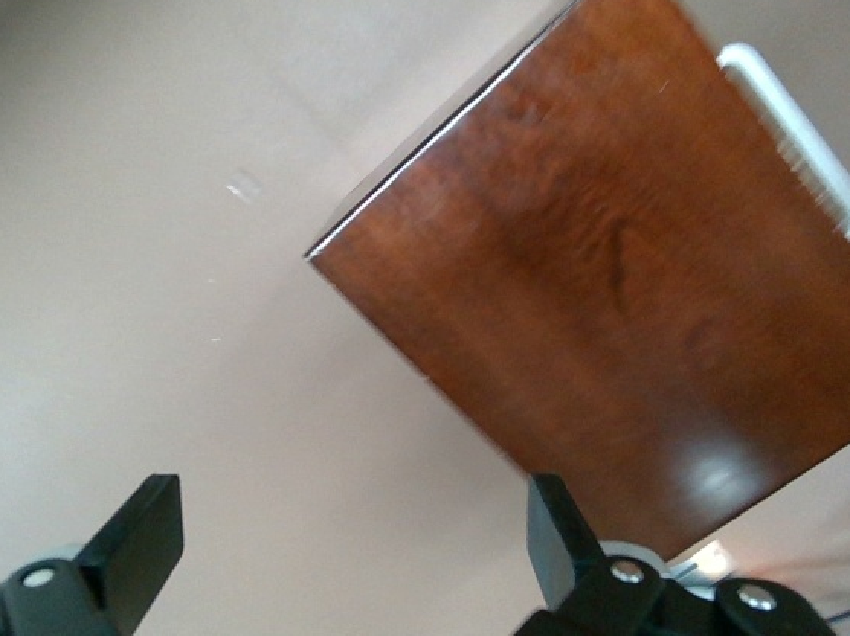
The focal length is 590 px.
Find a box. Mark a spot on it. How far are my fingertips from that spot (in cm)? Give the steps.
Where the fingertips would meet: at (352, 500), depth: about 16.4 cm
Box: at (615, 318), depth: about 37.3 cm
Forward = object depth - fingertip depth = 37.3 - 16.4 = 20.9 cm
Right of the fingertips: about 15.3 cm
Down from the fingertips: about -3.6 cm
Straight-line distance = sqrt(forward^2 + right^2 + down^2) = sqrt(20.9^2 + 15.3^2 + (-3.6)^2) = 26.2 cm
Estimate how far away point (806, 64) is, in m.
0.517
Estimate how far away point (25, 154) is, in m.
0.573
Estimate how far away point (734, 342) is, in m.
0.375
